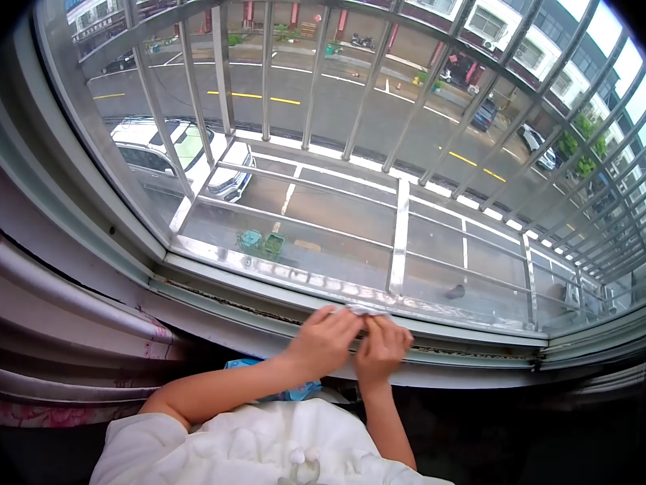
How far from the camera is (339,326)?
1.150 feet

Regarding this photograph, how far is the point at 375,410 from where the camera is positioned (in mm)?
339

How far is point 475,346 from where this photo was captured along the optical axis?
458 millimetres

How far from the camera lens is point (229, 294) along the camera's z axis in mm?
427

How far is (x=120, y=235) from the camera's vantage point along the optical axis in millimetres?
307

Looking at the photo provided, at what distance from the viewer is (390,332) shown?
36.0 centimetres

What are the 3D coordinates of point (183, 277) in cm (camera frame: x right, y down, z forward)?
(-28.4, 7.0, 44.5)

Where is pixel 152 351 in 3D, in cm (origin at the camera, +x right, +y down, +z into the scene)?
(-32.4, 20.4, 35.3)

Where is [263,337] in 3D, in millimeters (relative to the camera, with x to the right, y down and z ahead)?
(-120, 190, 462)

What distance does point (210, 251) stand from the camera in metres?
0.510

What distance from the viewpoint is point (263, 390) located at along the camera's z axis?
0.311 metres

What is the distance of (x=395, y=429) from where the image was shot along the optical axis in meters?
0.325
